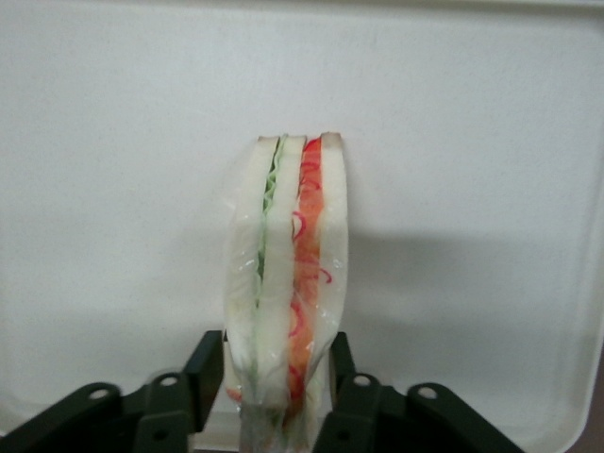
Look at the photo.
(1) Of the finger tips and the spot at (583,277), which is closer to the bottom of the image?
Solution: the finger tips
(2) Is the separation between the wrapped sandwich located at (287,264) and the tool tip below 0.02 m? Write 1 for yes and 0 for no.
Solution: 0
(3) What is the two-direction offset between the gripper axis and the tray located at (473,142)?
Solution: 0.106 m right / 0.094 m up
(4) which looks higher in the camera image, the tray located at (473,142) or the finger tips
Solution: the tray located at (473,142)
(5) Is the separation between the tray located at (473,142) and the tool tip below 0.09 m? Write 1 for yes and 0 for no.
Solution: 0
